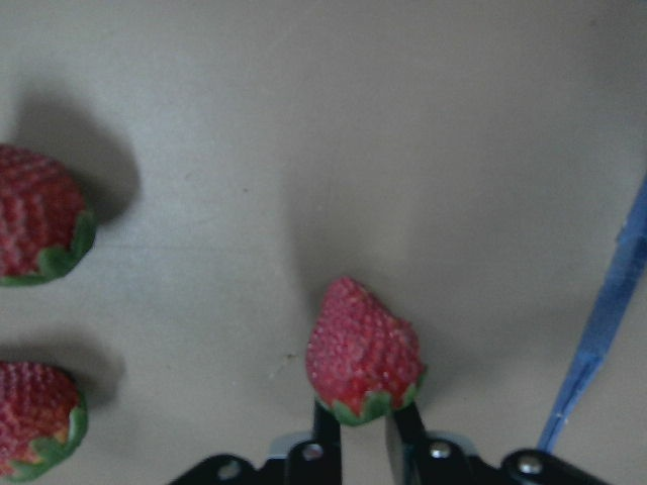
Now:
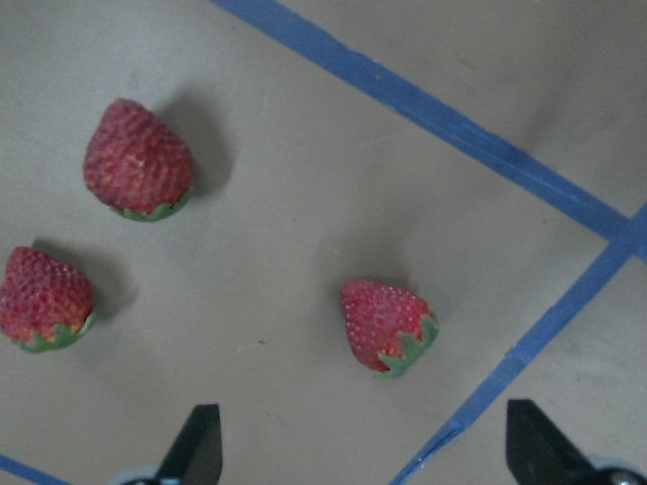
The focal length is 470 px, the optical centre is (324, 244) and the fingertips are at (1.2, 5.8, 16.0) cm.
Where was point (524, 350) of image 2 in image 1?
[641, 224]
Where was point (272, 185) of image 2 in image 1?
[193, 163]
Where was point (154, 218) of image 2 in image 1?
[52, 273]
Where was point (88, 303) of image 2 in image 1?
[65, 398]
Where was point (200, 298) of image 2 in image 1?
[193, 336]
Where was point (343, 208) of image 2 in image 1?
[297, 146]
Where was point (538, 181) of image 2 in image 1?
out of view
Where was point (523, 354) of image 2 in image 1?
[642, 230]
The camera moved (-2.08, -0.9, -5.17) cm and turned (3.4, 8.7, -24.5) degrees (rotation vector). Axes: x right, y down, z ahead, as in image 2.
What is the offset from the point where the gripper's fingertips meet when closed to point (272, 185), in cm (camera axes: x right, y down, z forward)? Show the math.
In image 1: (193, 163)
Lens distortion: small
Corrected for the turn = (193, 163) rotated by (-3.4, -8.7, 24.5) degrees = (159, 123)
Shift in x = 159 - 272 = -113 px
Pixels from centre = 159 - 324 = -165 px
Depth = (focal length * move right - pixels from centre * move ahead) / shift = (470 * (-2.08) - (-165) * (-5.17)) / (-113) = (-977.6 - 853.05) / (-113) = -1830.65 / (-113) = 16.2 cm
Right of the camera = (x - centre x) * depth / focal length = (272 - 324) * 16.2 / 470 = -1.8 cm
Down from the camera = (y - centre y) * depth / focal length = (185 - 244) * 16.2 / 470 = -2.0 cm
From the fingertips = (right, down, depth) - fingertips = (-1.8, -2.0, 16.2) - (1.2, 5.8, 16.0) = (-3.0, -7.8, 0.2) cm
Between the fingers? no
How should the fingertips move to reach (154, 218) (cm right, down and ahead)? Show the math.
In image 1: (52, 273)
Lens distortion: small
Corrected for the turn = (52, 273) rotated by (-3.4, -8.7, 24.5) degrees = (-42, 161)
Shift in x = -42 - 154 = -196 px
Pixels from centre = -42 - 324 = -366 px
Depth = (focal length * move right - pixels from centre * move ahead) / shift = (470 * (-2.08) - (-366) * (-5.17)) / (-196) = (-977.6 - 1892.22) / (-196) = -2869.82 / (-196) = 14.6 cm
Right of the camera = (x - centre x) * depth / focal length = (154 - 324) * 14.6 / 470 = -5.3 cm
Down from the camera = (y - centre y) * depth / focal length = (218 - 244) * 14.6 / 470 = -0.8 cm
From the fingertips = (right, down, depth) - fingertips = (-5.3, -0.8, 14.6) - (1.2, 5.8, 16.0) = (-6.5, -6.6, -1.4) cm
Between the fingers? no
